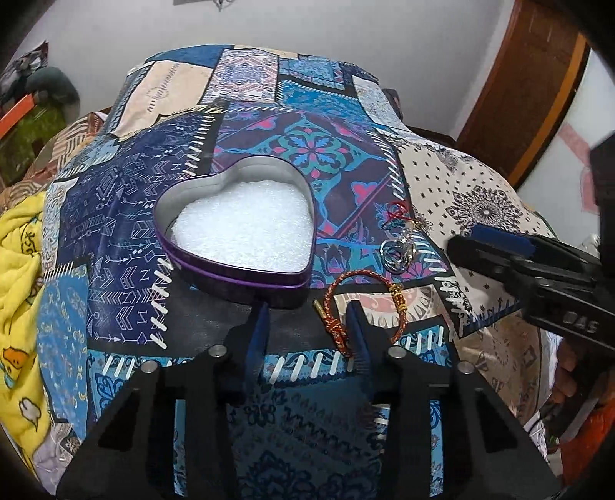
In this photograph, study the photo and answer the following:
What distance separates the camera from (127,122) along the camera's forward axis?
0.974 ft

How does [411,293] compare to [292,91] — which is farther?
[292,91]

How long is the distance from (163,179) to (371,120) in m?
0.49

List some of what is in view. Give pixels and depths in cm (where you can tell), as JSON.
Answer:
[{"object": "purple heart-shaped tin", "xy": [238, 239], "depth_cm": 12.5}, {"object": "wooden door", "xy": [515, 89]}, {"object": "yellow blanket", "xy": [19, 269]}]

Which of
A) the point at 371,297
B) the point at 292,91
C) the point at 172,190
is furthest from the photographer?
the point at 292,91

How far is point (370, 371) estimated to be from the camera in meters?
0.07

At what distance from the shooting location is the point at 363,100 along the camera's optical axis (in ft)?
1.82

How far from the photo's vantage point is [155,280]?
0.12 m

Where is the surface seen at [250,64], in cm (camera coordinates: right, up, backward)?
(-15.8, 50.4, -48.9)

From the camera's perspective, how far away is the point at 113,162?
0.581ft

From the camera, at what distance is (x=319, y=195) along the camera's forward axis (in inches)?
7.59

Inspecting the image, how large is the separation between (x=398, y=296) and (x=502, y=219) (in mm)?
189

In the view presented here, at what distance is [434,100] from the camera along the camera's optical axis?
56.91 inches

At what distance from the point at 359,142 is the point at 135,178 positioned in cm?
23.1

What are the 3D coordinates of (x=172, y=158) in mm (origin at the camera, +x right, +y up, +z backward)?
(-126, 83, -181)

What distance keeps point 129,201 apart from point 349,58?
154.2 centimetres

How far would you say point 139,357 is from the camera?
0.10 meters

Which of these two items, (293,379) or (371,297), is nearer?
(293,379)
